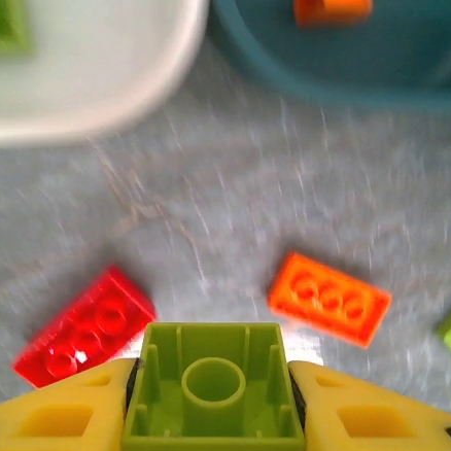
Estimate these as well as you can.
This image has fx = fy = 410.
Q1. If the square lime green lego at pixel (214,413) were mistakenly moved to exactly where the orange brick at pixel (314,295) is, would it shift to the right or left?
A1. right

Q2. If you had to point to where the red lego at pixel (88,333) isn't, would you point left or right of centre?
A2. right

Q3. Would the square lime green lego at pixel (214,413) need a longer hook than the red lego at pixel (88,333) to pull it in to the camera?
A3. no

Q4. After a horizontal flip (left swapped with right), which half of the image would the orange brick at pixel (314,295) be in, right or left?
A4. left

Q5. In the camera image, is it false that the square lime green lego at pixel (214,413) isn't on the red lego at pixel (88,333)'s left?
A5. no

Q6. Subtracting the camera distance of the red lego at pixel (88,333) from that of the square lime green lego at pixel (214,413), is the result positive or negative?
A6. negative

